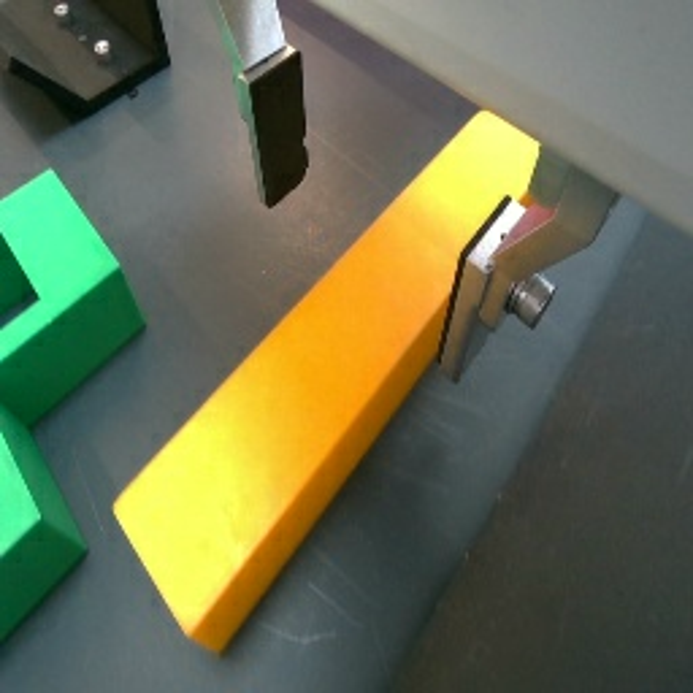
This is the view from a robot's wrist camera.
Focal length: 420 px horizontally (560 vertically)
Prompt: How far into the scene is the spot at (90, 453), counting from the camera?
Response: 16.4 cm

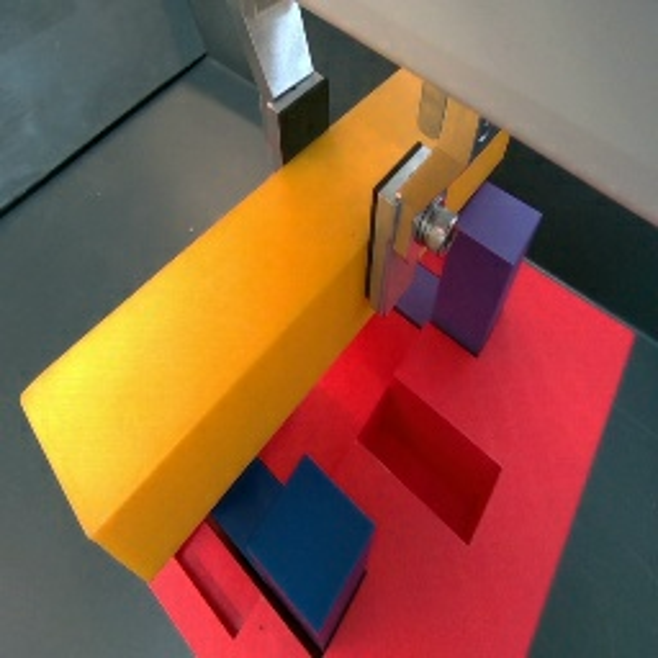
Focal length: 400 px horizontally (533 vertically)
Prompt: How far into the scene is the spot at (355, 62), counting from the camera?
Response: 34.1 cm

